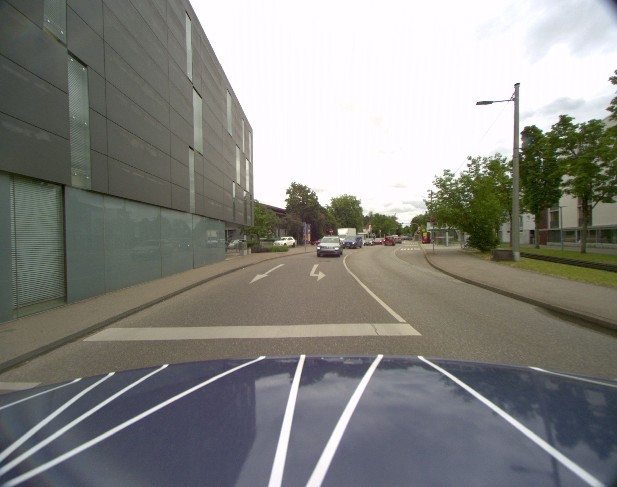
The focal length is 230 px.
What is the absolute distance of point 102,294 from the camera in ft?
20.5

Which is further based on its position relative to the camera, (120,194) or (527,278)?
(527,278)

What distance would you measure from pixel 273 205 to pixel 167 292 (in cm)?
4494

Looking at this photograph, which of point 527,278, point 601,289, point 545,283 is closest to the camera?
point 601,289

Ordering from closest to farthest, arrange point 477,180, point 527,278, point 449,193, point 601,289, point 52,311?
point 52,311, point 601,289, point 527,278, point 477,180, point 449,193

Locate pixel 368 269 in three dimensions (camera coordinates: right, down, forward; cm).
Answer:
(302, 134, 1173)

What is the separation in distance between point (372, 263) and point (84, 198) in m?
13.8

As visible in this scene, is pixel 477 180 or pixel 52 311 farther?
pixel 477 180

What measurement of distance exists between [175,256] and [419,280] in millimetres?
10174

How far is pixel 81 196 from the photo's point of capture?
5.66 metres

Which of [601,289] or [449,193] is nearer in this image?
[601,289]

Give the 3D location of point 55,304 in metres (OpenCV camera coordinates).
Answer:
(-5.79, 1.38, 5.12)

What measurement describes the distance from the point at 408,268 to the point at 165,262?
1162 cm

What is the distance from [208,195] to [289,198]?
3727cm

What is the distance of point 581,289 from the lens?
676 centimetres

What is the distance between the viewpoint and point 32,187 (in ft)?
15.3

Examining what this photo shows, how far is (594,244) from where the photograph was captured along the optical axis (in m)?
24.4

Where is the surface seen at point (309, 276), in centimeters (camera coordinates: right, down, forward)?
(4, 140, 983)

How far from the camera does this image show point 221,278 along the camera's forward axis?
9.27 metres

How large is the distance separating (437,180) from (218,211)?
15.7m

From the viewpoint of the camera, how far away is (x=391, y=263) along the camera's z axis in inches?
606

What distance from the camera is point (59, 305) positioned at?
5.22 meters

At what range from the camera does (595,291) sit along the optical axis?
6588 millimetres
